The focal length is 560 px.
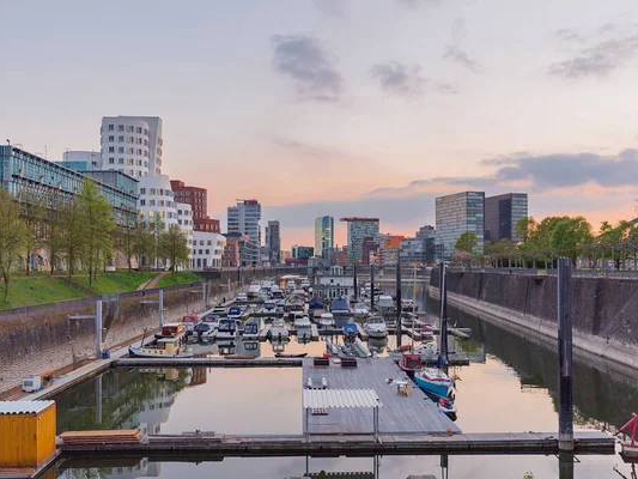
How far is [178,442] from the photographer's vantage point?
2827cm

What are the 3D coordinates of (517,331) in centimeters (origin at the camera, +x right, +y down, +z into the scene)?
(2813, 1296, 7905)

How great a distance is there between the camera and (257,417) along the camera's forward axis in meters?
37.7

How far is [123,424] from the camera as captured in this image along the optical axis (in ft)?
121

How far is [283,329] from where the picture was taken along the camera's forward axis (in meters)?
70.8

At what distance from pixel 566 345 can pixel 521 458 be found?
6207 millimetres

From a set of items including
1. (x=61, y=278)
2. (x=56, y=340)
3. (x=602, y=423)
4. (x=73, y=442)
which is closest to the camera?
(x=73, y=442)

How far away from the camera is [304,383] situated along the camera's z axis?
1526 inches

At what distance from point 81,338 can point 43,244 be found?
23.9m

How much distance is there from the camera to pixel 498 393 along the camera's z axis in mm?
44180

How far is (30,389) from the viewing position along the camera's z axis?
38119 millimetres

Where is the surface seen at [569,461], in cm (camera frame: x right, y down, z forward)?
(1223, 1086, 2727)

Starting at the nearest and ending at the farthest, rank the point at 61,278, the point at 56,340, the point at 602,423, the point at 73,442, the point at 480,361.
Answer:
the point at 73,442, the point at 602,423, the point at 56,340, the point at 480,361, the point at 61,278

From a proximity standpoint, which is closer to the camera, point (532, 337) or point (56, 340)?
point (56, 340)

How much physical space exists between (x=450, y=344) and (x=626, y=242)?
2339cm

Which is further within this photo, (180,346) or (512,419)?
(180,346)

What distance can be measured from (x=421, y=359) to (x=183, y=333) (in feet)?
105

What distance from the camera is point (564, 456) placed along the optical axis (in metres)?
27.6

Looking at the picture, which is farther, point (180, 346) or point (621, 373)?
point (180, 346)

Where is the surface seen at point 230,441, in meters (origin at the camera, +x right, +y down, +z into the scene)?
(-4.44, 10.13, 28.25)

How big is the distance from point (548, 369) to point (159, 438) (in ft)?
127

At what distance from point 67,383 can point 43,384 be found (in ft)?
6.52

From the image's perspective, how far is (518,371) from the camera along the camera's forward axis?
173ft
